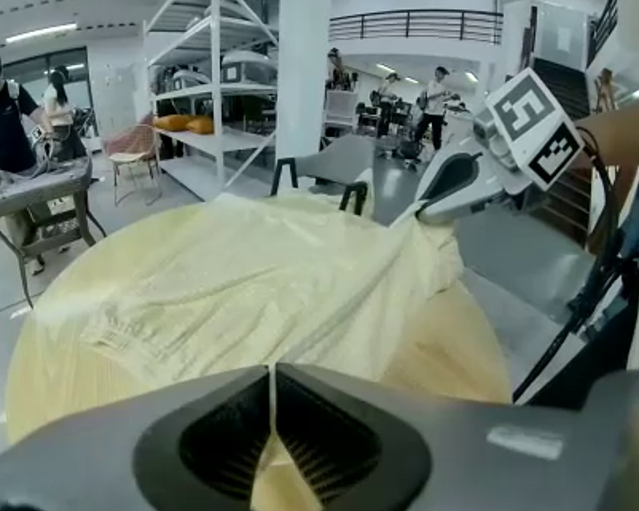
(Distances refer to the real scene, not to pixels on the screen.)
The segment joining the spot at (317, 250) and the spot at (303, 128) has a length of 5 feet.
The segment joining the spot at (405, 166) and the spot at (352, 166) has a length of 7 feet.
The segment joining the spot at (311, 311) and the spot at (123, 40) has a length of 21 feet.
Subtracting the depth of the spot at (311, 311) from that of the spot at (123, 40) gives 8 feet.
